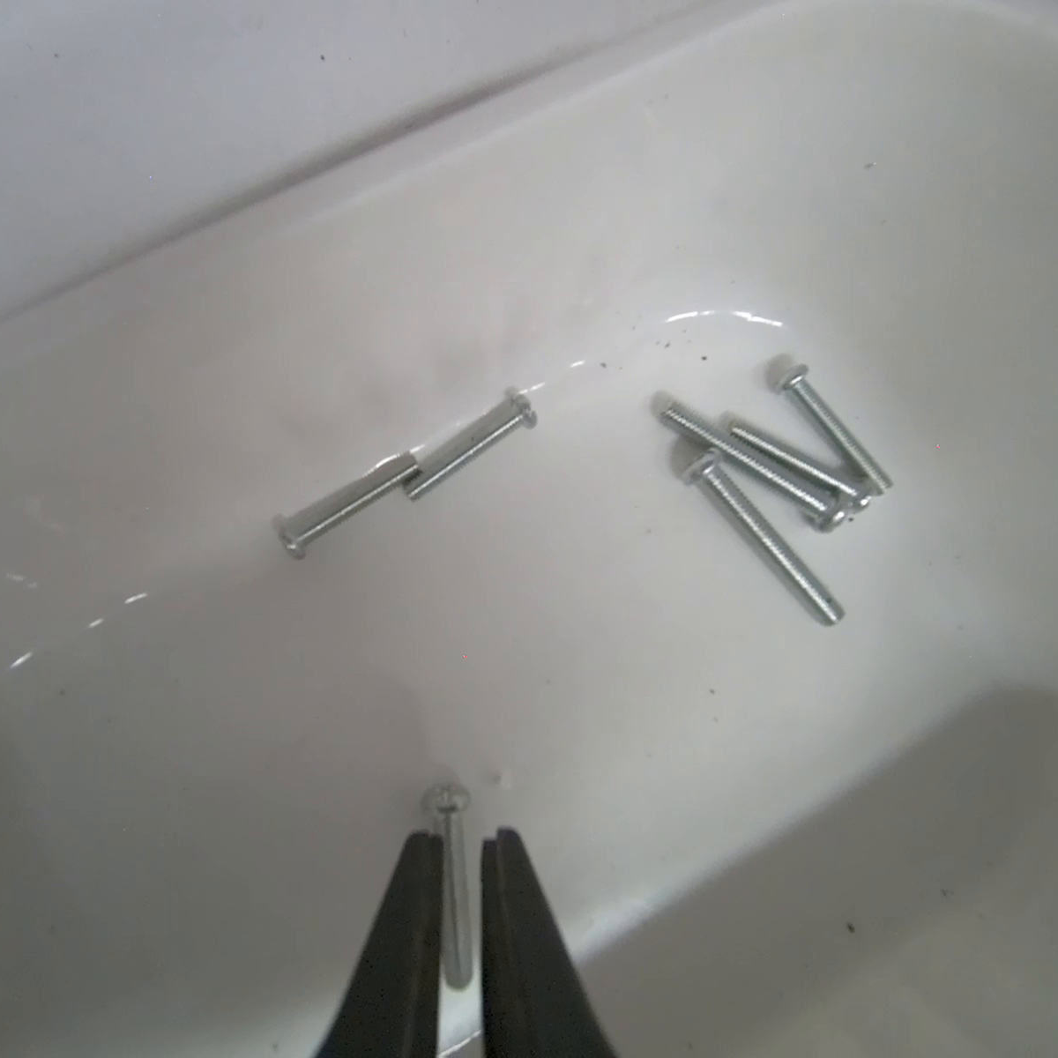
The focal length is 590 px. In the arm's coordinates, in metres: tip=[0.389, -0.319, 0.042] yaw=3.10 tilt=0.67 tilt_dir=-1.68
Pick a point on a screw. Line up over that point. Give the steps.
Screw: at (706, 472)
Going straight down, the gripper lands at: (458, 809)
Gap right in the picture ~ 0.055 m
Gap up in the picture ~ 0.066 m
Picture right, in the arm's axes = (cos(yaw), sin(yaw)) = (cos(3.10), sin(3.10)) = (-0.999, 0.042)
Picture up, in the arm's axes = (-sin(yaw), cos(yaw)) = (-0.042, -0.999)
Move = gap right * picture right + gap up * picture up = 0.055 * (-0.999, 0.042) + 0.066 * (-0.042, -0.999) = (-0.058, -0.064) m
Target = tip + move = (0.389, -0.319) + (-0.058, -0.064) = (0.331, -0.383) m
Length of the move = sqrt((-0.058)**2 + (-0.064)**2) = 0.086 m
Lined up to begin with (within 0.02 m)? 0.086 >= 0.02, so no
